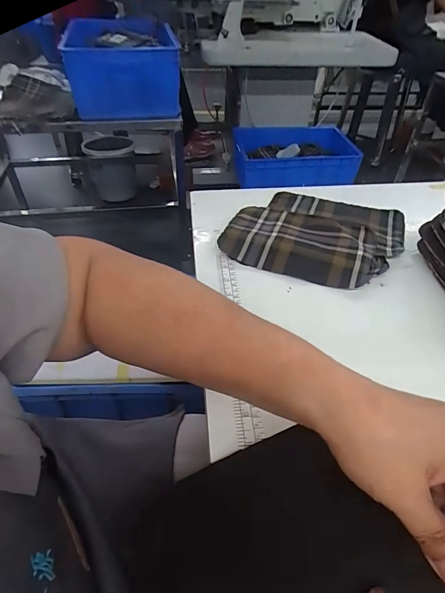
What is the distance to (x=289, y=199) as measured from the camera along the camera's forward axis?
0.575 metres

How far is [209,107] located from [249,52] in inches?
58.22

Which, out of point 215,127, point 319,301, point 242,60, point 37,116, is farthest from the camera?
point 215,127

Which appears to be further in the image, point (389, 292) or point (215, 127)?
point (215, 127)

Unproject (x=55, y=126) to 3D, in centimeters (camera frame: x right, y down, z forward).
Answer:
(-52.8, -53.8, 115.5)

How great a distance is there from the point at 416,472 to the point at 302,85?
1.844 m

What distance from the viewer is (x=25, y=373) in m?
0.280

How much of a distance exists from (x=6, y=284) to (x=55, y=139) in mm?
2211

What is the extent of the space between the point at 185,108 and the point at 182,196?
0.593 metres

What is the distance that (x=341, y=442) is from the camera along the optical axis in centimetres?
20.2

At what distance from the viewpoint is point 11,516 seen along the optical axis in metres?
0.223

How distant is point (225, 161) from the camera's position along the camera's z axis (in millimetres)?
1883

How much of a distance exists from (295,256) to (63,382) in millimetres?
529

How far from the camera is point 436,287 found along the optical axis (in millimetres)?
440

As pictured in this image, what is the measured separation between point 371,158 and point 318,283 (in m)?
2.233

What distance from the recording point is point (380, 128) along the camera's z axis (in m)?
2.378

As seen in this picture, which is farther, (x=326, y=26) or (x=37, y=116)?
(x=326, y=26)

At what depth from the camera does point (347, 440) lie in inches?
7.87

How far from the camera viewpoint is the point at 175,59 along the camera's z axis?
3.701 feet

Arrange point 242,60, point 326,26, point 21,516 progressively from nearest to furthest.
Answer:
point 21,516 < point 242,60 < point 326,26

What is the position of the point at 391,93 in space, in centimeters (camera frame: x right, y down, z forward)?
(99.2, -119.0, 214.1)

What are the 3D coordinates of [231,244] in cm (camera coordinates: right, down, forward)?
(1.2, -6.9, 48.3)
